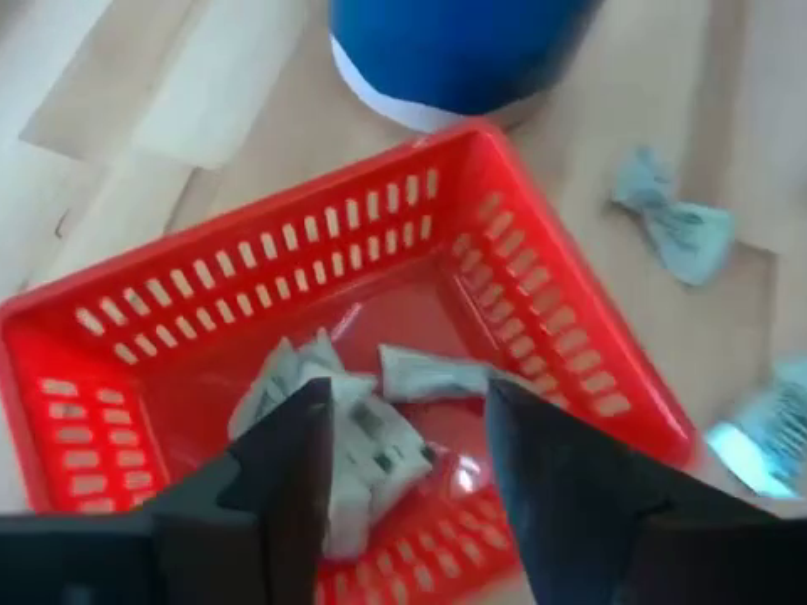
| required vertical TCP shift to the dark blue mug, wrist frame | up by 7.4 centimetres |
| lateral correction for the dark blue mug | right |
| the dark blue mug ahead of fingertips along the approach axis | 10.2 centimetres |
